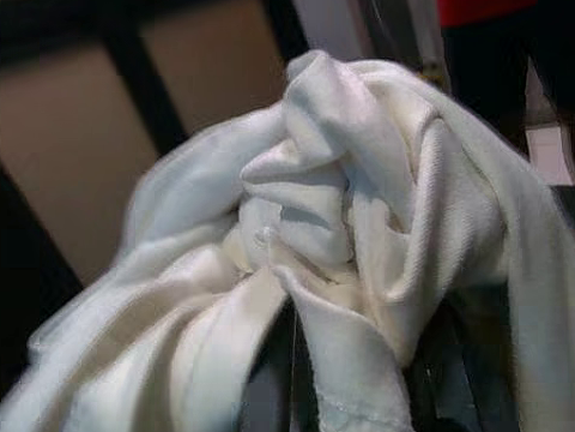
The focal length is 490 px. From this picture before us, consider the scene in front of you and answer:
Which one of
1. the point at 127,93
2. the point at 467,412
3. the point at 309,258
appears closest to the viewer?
the point at 467,412

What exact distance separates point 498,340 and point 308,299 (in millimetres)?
34

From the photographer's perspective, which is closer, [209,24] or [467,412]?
[467,412]

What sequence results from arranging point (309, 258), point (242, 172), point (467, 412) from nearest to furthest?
point (467, 412)
point (309, 258)
point (242, 172)

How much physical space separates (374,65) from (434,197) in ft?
0.103

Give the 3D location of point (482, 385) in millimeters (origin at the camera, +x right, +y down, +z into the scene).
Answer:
(27, 24, 67)

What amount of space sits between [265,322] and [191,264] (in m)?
0.040

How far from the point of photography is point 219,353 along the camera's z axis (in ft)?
0.273

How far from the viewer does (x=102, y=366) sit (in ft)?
0.311

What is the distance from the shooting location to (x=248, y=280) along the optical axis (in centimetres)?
10.0

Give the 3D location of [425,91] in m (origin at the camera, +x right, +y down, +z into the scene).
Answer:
(0.027, -0.024, 0.093)

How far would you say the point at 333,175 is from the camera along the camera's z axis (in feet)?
0.287

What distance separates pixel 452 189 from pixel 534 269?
1.9 centimetres

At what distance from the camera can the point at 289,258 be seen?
0.088 m

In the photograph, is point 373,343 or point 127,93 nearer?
point 373,343

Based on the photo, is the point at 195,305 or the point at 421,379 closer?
the point at 421,379

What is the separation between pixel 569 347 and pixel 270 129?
72 mm

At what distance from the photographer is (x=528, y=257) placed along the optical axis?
0.265 feet

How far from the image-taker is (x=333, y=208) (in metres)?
0.087

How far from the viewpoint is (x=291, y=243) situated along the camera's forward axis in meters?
0.092

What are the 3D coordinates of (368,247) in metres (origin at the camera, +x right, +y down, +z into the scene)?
(0.014, 0.005, 0.082)

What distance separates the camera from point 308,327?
7.1 centimetres
